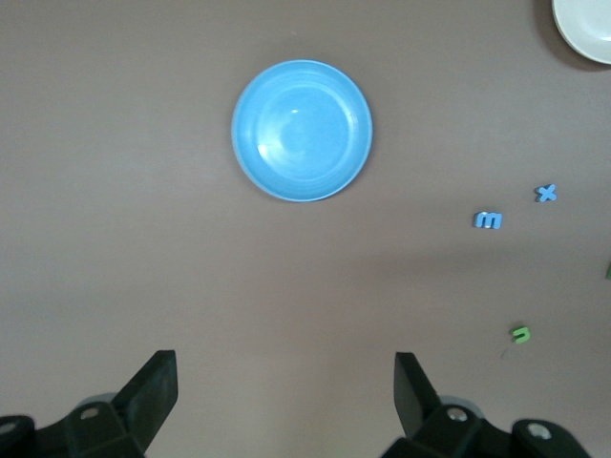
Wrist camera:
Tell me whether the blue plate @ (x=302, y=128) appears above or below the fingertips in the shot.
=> Above.
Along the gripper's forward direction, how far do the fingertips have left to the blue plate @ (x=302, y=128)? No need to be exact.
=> 40 centimetres.
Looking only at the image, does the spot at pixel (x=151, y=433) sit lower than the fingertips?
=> Yes.
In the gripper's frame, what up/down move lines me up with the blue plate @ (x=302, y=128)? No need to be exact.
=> 18 centimetres up.
